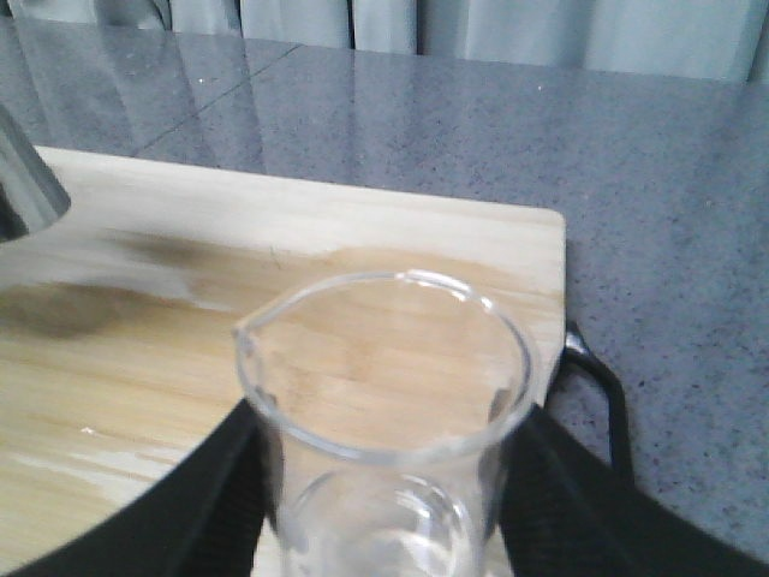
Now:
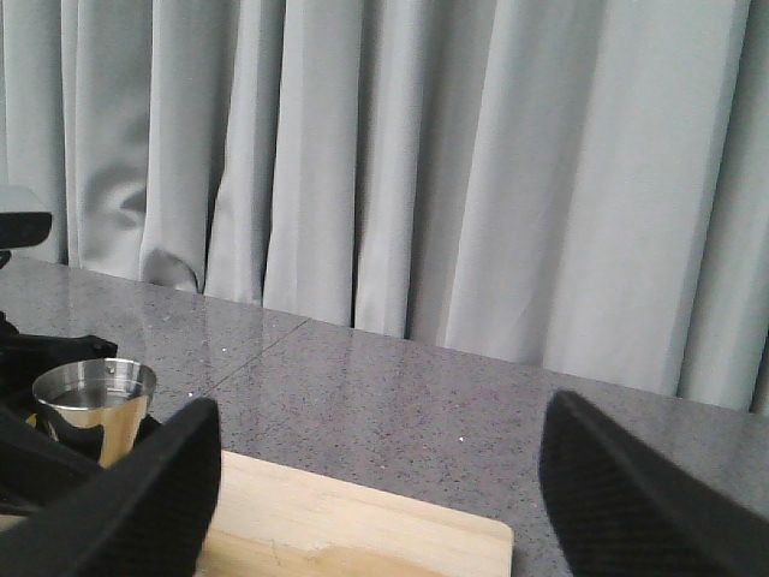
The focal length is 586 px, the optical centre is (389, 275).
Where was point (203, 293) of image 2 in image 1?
[172, 30]
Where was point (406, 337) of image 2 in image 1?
[419, 52]
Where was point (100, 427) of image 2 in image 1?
moved
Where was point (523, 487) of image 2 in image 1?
[570, 181]
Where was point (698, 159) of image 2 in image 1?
out of view
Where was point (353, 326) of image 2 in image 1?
[354, 47]
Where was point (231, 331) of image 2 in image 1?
[207, 62]
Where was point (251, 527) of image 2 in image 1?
[244, 236]
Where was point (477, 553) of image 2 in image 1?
[521, 240]
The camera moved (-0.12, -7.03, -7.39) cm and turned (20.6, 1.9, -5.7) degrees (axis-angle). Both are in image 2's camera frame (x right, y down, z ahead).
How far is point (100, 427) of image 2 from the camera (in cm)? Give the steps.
In image 1: it moved, so can't triangulate
Depth ≈ 22.8 cm
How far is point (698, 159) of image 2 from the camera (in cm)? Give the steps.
In image 1: out of view, so can't triangulate
Depth ≈ 55.4 cm
